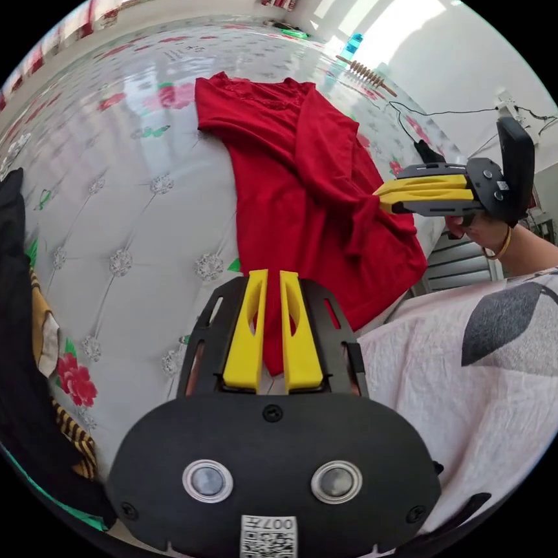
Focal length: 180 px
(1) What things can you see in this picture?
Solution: A red long-sleeved top, a table with a floral cover, two black and yellow grippers, some dark and striped fabric, a cable and a person's arm.
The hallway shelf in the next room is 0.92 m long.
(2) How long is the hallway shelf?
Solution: 0.92 m
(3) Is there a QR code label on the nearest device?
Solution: Yes, at the bottom
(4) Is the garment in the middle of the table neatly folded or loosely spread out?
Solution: Loosely spread out
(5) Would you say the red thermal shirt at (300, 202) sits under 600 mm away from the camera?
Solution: Yep
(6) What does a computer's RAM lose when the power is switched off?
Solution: The data stored in it
